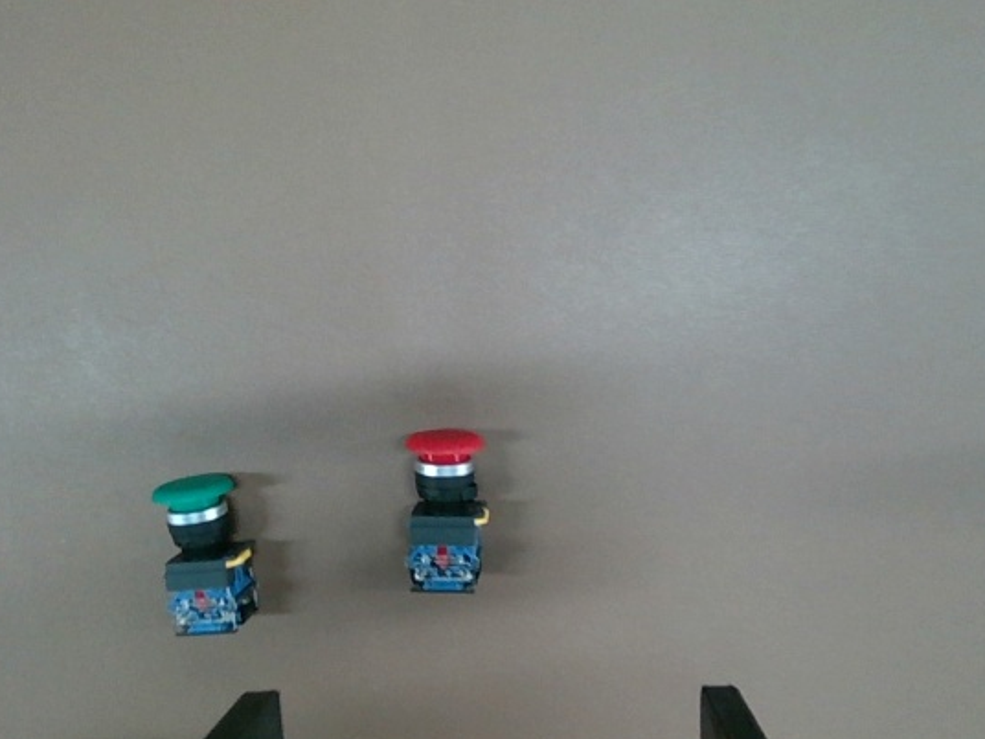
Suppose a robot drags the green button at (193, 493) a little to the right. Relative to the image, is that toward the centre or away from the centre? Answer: toward the centre
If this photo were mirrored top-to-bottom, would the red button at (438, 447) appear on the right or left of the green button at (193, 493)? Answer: right
